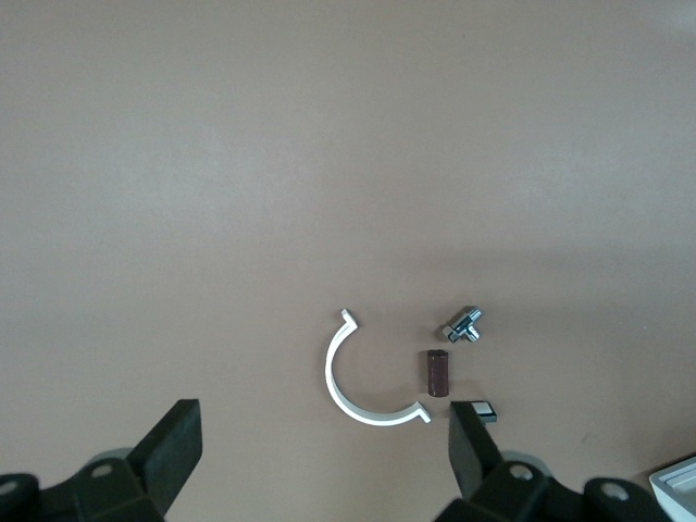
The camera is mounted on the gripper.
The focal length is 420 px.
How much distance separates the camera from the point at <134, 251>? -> It's about 583 millimeters away.
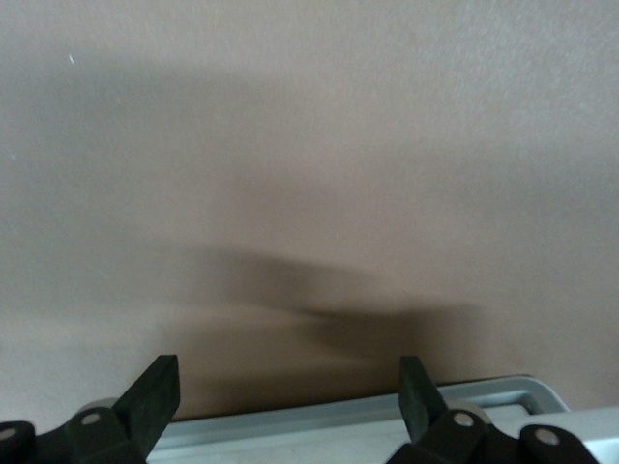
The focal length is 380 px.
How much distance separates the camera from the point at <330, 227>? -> It's about 190 millimeters away.
